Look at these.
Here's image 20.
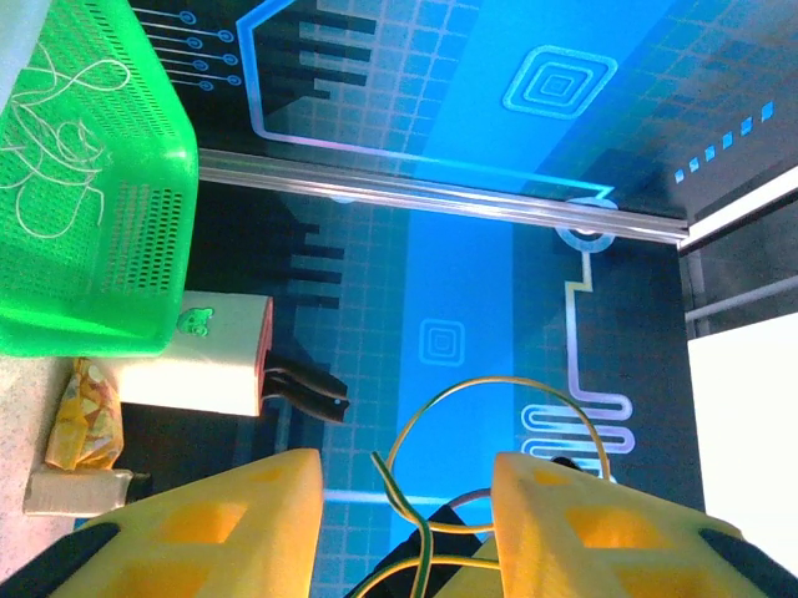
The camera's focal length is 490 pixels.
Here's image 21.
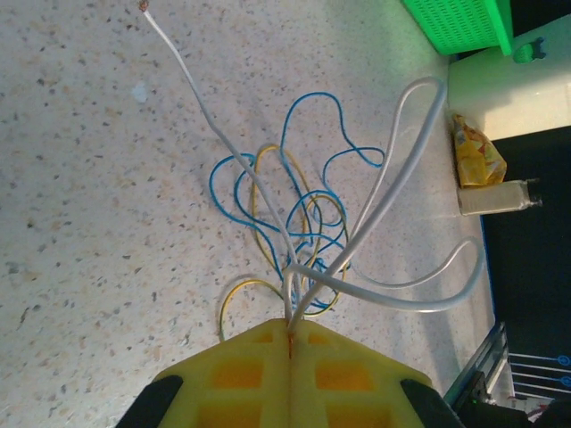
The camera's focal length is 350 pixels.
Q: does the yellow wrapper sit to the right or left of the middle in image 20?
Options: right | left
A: left
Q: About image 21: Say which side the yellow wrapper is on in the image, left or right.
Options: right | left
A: right
